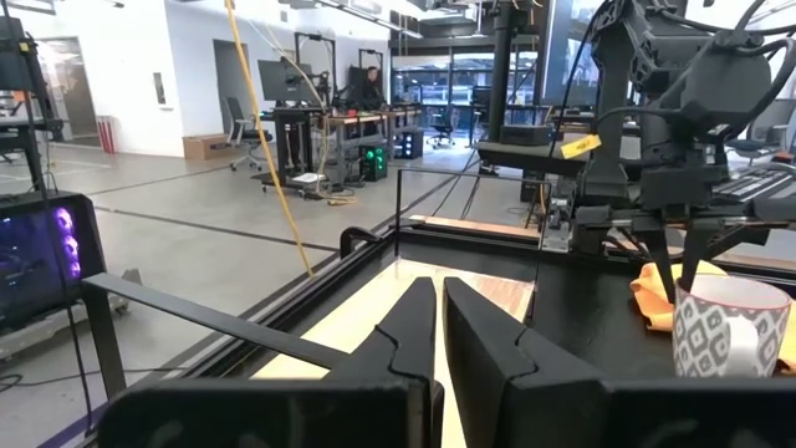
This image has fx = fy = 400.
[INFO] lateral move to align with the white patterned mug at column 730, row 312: 26.7 cm to the right
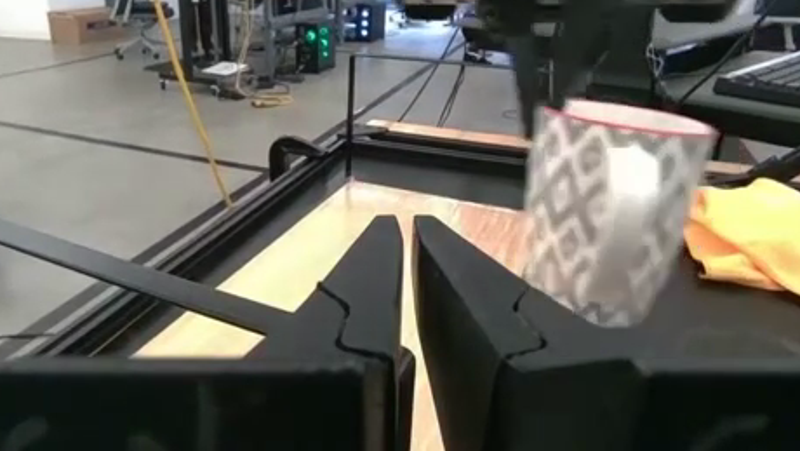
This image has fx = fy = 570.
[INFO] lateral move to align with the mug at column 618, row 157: 10.7 cm to the right
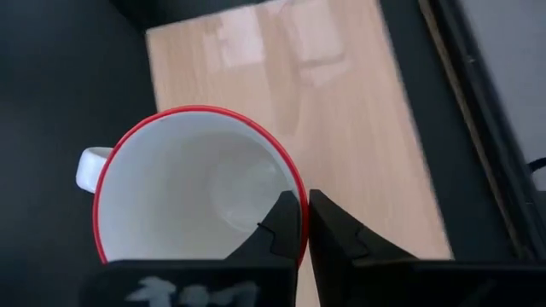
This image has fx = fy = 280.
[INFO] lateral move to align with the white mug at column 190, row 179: 5.2 cm to the left
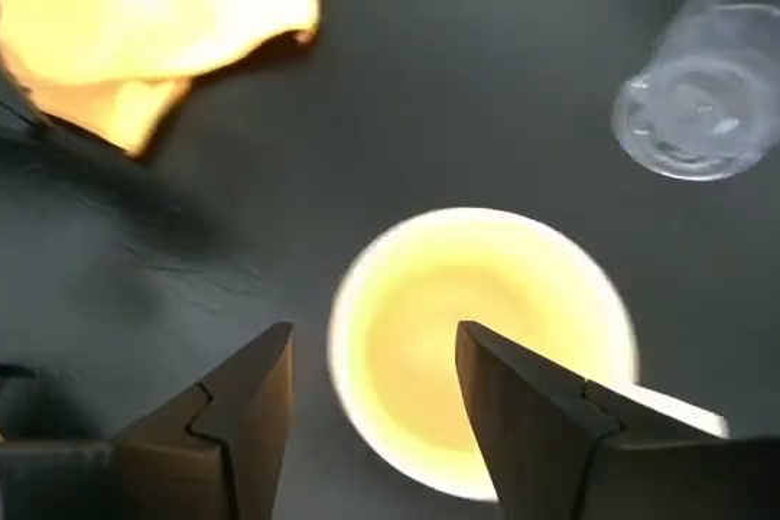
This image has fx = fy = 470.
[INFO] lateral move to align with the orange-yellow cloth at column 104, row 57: 13.4 cm to the left
